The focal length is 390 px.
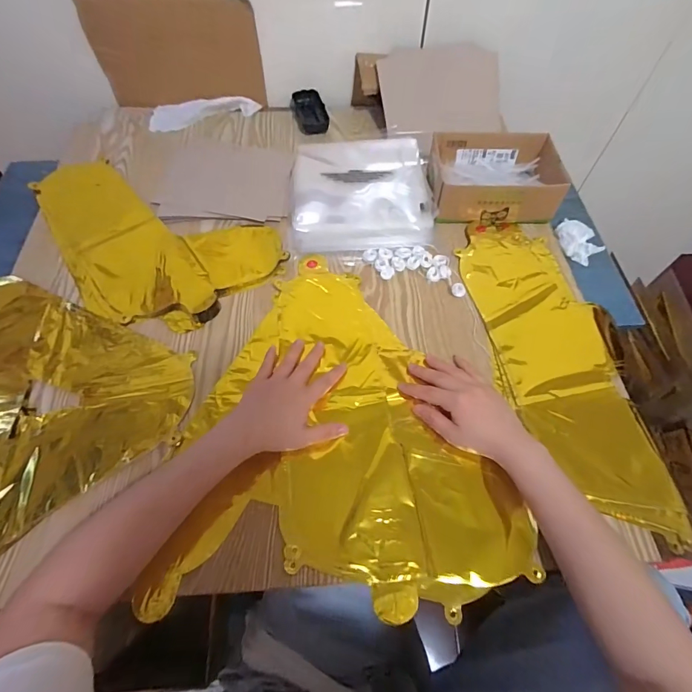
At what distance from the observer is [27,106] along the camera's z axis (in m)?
0.928

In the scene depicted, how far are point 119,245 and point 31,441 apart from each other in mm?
295

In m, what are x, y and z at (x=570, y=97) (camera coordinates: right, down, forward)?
(0.484, -0.536, 0.841)

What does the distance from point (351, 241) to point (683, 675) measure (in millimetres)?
555

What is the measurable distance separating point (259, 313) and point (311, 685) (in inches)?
17.70

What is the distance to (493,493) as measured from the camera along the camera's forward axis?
41.0 centimetres

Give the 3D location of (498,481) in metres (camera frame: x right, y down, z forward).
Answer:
(0.163, 0.144, 0.416)

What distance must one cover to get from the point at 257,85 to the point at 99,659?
1.235 meters

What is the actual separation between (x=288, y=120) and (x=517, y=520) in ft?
2.481

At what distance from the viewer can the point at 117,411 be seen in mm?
455

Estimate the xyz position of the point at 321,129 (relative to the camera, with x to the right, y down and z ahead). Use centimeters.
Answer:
(-4.5, -39.8, 72.0)

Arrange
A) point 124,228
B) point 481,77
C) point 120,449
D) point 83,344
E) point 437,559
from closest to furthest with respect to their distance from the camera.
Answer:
1. point 437,559
2. point 120,449
3. point 83,344
4. point 124,228
5. point 481,77

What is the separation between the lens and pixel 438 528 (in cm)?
39.8

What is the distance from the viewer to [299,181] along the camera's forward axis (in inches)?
25.19

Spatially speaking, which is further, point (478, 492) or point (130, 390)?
point (130, 390)

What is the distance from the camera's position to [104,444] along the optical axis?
0.435 m

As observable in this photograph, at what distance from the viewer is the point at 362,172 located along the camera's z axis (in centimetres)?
64.8

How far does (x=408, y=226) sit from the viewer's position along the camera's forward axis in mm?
592

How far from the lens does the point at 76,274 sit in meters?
0.557

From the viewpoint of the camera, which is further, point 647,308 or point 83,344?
point 647,308

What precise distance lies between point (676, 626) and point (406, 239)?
500mm

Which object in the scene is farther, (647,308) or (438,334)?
(647,308)

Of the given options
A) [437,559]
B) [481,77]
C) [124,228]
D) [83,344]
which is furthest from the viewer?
[481,77]
